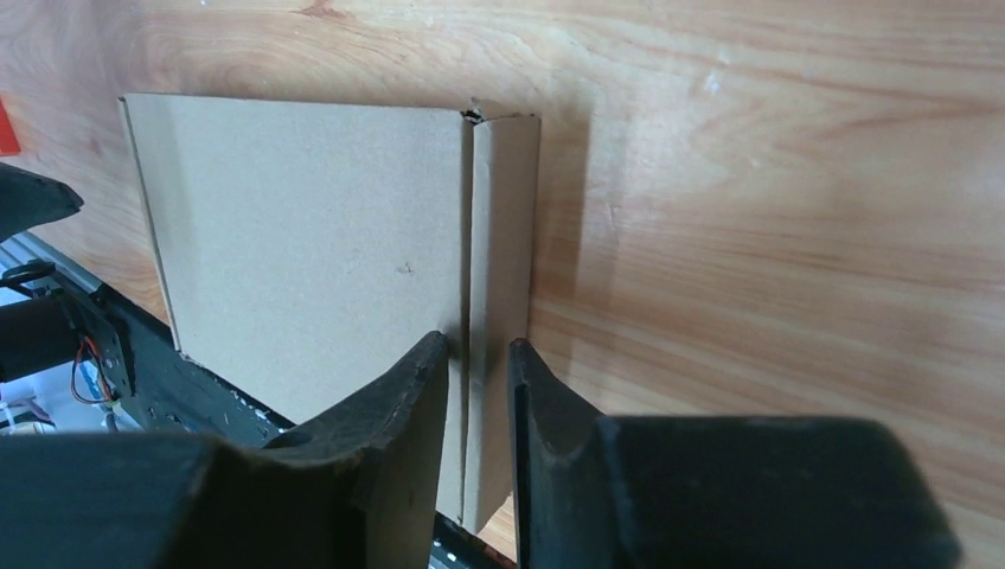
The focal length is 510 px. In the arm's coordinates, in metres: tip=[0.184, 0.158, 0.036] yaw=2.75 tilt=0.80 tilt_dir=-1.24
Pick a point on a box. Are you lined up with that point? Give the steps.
Box: at (340, 213)
Where the gripper would land if it went straight down: (477, 343)
Error right in the picture ≈ -0.050 m
Error up in the picture ≈ 0.035 m
Picture right, in the arm's axes = (cos(yaw), sin(yaw)) = (cos(2.75), sin(2.75)) = (-0.924, 0.382)
Picture up, in the arm's axes = (-sin(yaw), cos(yaw)) = (-0.382, -0.924)
Move = error right * picture right + error up * picture up = -0.050 * (-0.924, 0.382) + 0.035 * (-0.382, -0.924) = (0.033, -0.051) m
Goal = tip + move = (0.184, 0.158) + (0.033, -0.051) = (0.217, 0.107) m
Distance to move = sqrt(0.033^2 + (-0.051)^2) = 0.061 m
Lined up (within 0.02 m)? 0.061 >= 0.02, so no
